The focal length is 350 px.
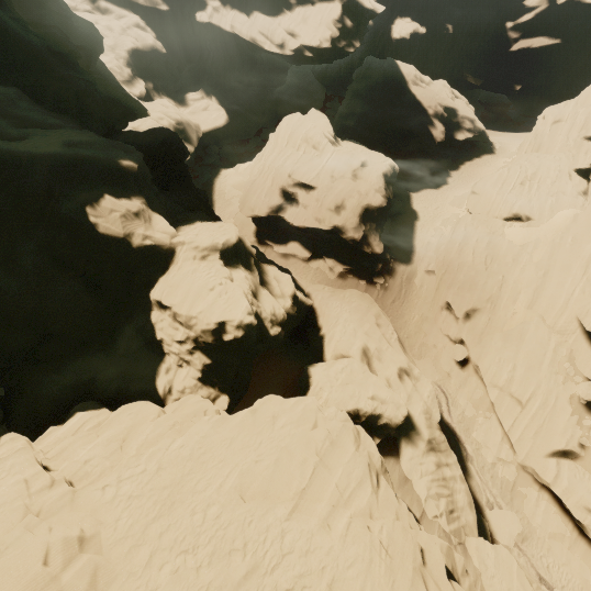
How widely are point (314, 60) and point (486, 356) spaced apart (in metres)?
39.2

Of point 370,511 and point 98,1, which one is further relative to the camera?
point 98,1

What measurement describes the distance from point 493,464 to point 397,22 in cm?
7538

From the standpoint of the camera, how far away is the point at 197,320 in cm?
1896

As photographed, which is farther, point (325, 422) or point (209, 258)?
point (209, 258)

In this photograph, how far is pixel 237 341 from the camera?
18.9m

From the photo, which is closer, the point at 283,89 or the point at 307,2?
the point at 307,2

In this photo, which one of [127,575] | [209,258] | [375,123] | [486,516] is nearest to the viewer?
[127,575]

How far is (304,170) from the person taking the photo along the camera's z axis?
1432 inches

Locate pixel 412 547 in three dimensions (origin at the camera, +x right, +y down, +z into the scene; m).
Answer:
(4.62, 9.95, 13.24)

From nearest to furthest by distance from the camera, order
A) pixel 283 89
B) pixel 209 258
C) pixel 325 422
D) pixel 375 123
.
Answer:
pixel 325 422 < pixel 209 258 < pixel 375 123 < pixel 283 89

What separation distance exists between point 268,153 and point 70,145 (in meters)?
23.6

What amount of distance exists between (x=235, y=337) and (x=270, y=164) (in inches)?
996

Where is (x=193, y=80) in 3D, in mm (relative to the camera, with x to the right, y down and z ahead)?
(-14094, -29822, 51069)

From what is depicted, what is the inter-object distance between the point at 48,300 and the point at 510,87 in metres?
80.9

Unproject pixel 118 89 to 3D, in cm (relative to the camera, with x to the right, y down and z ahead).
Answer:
(-1547, -1793, 3216)

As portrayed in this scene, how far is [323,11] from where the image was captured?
43.1 metres

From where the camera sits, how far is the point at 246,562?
11565mm

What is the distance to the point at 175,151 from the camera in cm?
3046

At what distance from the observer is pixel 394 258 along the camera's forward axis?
123 feet

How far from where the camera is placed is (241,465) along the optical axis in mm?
13942

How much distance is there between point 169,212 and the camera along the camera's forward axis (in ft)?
84.1

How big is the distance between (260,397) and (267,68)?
4514cm
